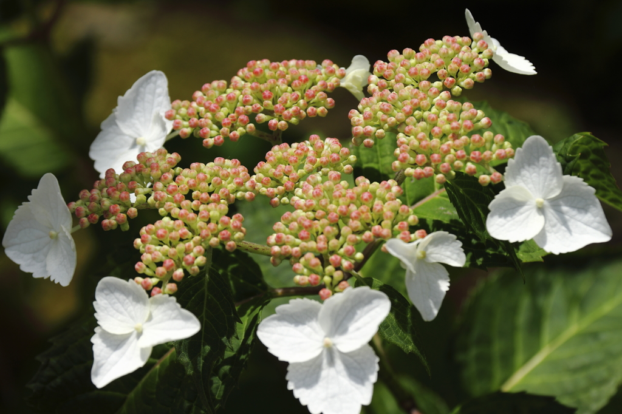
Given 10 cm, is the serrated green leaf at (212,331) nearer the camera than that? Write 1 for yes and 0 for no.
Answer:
0
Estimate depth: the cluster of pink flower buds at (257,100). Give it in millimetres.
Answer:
About 211 mm.
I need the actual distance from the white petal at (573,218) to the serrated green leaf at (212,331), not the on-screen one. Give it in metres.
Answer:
About 0.093 m.
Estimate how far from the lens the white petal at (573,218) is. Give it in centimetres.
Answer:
About 17.8 cm.
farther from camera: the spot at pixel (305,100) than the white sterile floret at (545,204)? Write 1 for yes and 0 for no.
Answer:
1
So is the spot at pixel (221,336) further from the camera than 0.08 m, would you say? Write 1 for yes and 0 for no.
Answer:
1
